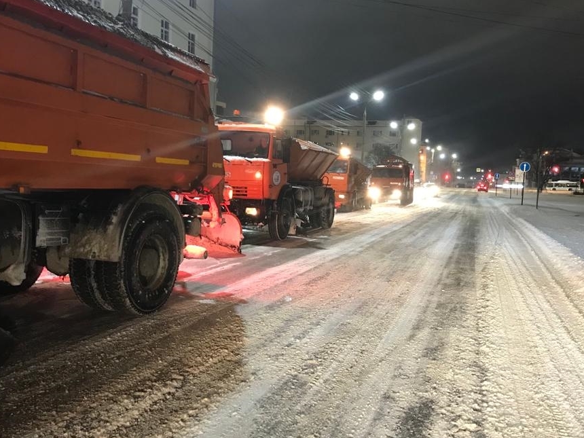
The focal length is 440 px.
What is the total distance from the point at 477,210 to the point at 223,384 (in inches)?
988

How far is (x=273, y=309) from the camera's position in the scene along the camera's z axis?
17.9 ft

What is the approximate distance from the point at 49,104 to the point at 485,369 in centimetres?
435

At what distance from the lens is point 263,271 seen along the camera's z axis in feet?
25.1

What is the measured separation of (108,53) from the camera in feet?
13.8

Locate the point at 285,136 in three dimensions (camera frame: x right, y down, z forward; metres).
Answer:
(-0.17, -2.14, 11.37)

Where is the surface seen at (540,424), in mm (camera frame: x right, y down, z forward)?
(1689, 1392, 3126)

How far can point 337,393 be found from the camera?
3.43 m

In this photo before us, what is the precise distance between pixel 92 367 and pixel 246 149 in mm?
7661

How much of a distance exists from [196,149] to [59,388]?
3.45 metres

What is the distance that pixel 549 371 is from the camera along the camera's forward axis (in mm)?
4009

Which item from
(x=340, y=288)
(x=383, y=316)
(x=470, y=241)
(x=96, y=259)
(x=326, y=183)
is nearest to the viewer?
(x=96, y=259)

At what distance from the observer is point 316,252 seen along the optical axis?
994 cm

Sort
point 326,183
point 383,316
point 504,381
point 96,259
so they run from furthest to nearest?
point 326,183 → point 383,316 → point 96,259 → point 504,381

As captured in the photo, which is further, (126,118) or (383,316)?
(383,316)

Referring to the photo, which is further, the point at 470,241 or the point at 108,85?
the point at 470,241

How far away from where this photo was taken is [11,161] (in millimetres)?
3378

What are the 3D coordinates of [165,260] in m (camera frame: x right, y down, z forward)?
(-1.54, 0.50, 5.35)

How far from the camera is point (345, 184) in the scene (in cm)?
2143

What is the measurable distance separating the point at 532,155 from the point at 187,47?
225ft

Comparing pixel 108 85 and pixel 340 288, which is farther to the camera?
pixel 340 288

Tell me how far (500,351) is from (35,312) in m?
4.91

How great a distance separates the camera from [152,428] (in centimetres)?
284
